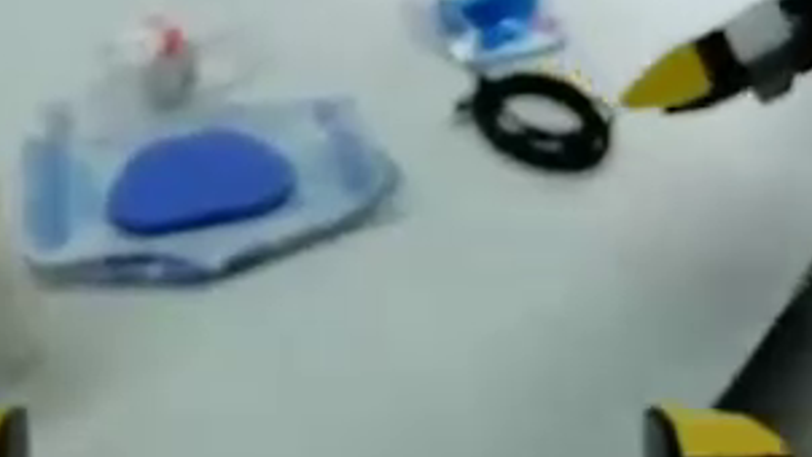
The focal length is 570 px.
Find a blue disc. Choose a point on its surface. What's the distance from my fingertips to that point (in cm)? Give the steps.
Where the fingertips would meet: pixel (317, 399), depth ≈ 12.4 cm
Blue disc: pixel (208, 178), depth ≈ 32.5 cm
Ahead = object depth - fingertip depth = 32.5 - 12.4 = 20.1 cm
Right of the fingertips ≈ -6.7 cm
Down from the fingertips ≈ -5.1 cm
Total distance = √(ahead² + right² + down²) = √(20.1² + (-6.7)² + (-5.1)²) = 21.8 cm
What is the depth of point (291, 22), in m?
0.501
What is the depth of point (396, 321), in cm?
27.4
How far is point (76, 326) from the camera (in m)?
0.261
